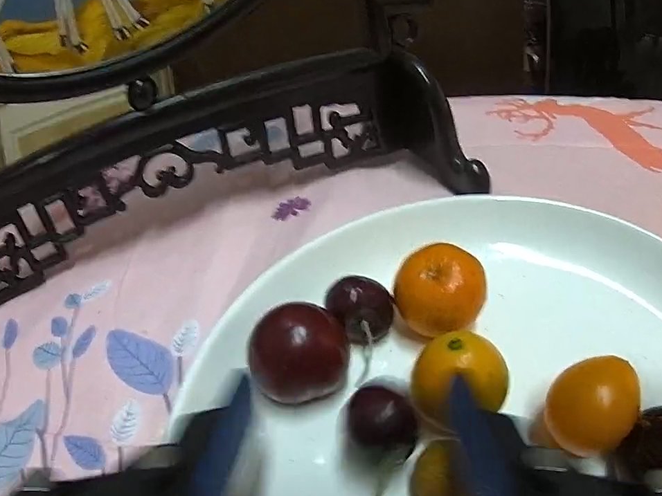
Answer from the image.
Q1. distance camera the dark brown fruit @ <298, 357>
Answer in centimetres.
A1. 14.9 centimetres

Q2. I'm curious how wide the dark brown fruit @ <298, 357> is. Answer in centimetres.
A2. 3.8 centimetres

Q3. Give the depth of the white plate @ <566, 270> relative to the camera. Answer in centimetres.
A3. 20.2 centimetres

